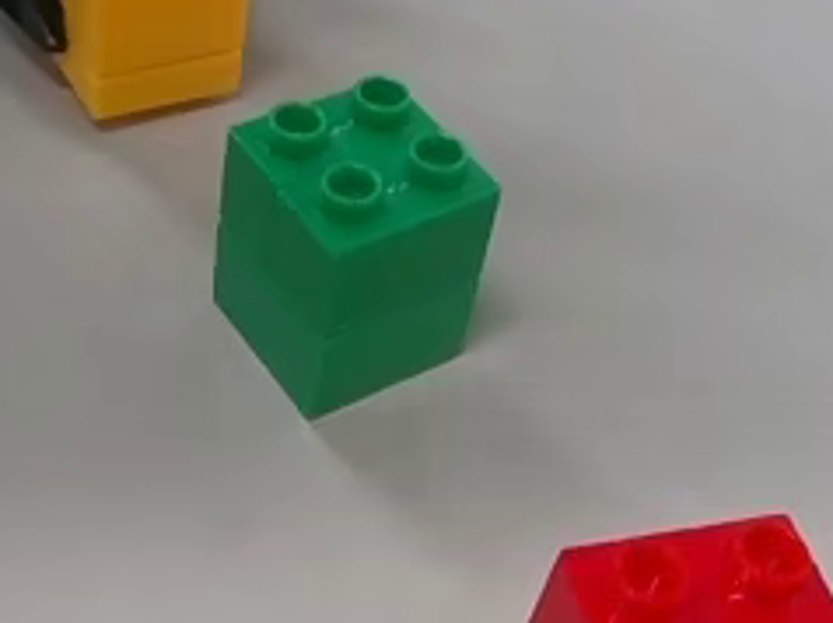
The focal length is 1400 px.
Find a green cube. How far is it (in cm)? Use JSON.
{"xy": [355, 208], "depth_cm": 18.7}
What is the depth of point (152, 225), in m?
0.238
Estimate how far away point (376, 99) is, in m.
0.208
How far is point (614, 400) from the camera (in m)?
0.220
